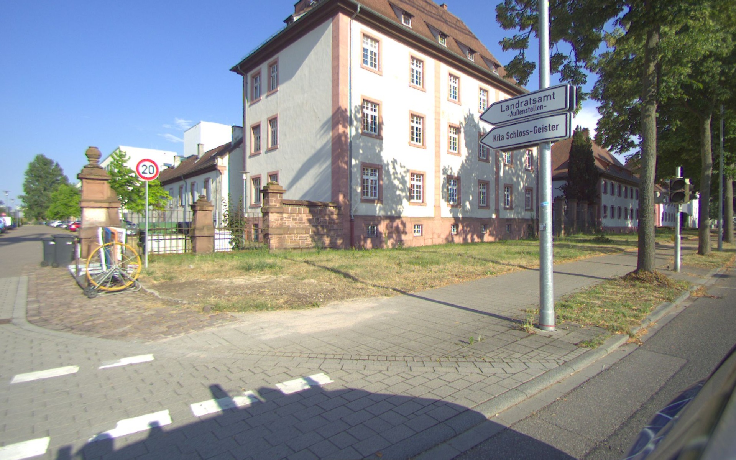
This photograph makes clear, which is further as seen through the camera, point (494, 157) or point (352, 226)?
point (494, 157)

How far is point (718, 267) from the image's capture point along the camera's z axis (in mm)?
13541

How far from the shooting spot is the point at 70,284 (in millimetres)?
9352

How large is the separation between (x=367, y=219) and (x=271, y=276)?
403 inches

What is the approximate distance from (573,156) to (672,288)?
40.9 m

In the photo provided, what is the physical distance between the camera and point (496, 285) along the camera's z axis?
9.06 metres

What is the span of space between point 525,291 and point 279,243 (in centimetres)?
1039

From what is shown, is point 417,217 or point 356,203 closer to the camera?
point 356,203

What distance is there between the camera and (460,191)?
2533 centimetres

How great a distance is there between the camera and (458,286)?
878 centimetres

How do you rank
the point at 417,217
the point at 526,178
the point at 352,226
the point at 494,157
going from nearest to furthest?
1. the point at 352,226
2. the point at 417,217
3. the point at 494,157
4. the point at 526,178

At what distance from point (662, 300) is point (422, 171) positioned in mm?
15925

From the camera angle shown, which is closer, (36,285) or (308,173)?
(36,285)

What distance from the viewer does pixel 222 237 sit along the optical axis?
15.0m

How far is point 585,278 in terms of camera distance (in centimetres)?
999

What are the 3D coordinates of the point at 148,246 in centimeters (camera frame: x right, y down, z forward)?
(-747, 70, 1327)

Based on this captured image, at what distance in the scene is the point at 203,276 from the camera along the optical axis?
9802 millimetres

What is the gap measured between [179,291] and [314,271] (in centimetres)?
342

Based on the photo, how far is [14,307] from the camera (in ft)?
23.6

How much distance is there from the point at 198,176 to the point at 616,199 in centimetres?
4981

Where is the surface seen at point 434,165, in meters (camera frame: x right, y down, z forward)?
(4.35, -3.53, 23.31)

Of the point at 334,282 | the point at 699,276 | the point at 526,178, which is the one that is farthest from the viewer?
the point at 526,178

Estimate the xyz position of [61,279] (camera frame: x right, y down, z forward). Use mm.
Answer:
(-7970, 1370, 10060)
